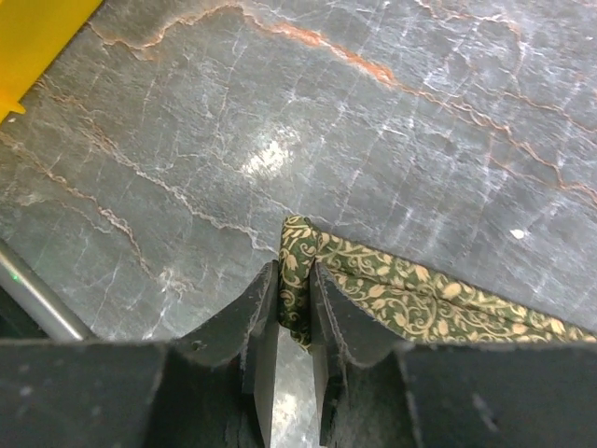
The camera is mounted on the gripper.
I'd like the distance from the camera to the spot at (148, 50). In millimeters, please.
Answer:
168 millimeters
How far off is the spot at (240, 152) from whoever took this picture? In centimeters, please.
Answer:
16.8 centimeters
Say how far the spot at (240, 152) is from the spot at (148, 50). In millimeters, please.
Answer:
57 millimeters
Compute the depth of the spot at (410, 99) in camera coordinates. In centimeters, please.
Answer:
16.3 centimeters
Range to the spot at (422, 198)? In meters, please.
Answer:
0.165 meters
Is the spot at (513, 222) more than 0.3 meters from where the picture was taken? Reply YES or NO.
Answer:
NO
